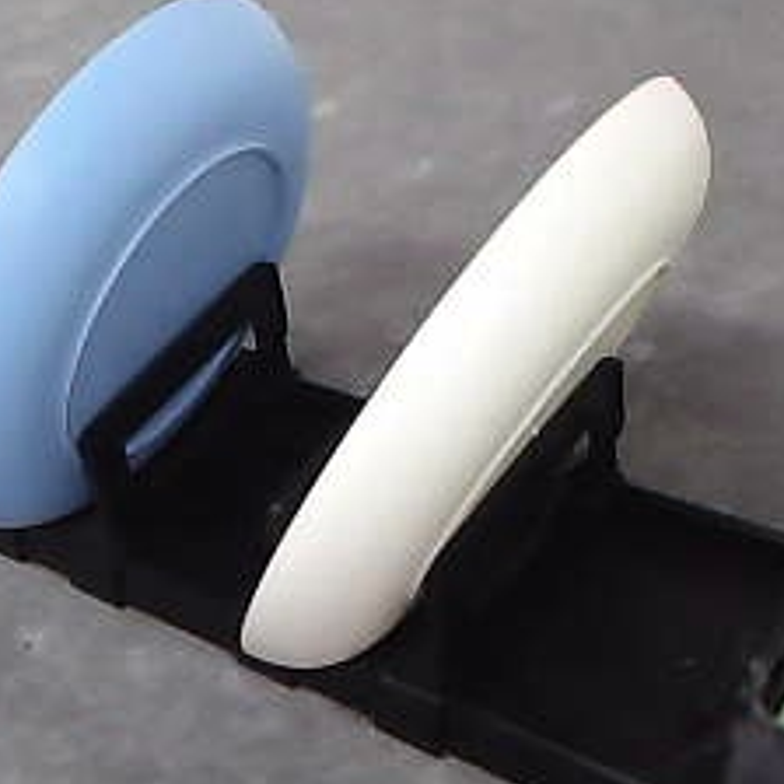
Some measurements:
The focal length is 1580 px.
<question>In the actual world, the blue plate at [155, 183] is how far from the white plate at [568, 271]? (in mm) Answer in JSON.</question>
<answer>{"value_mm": 152}</answer>
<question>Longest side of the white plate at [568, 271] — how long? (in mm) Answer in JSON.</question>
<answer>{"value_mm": 176}</answer>
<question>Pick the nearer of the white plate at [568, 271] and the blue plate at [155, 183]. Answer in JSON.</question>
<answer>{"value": "white plate"}</answer>
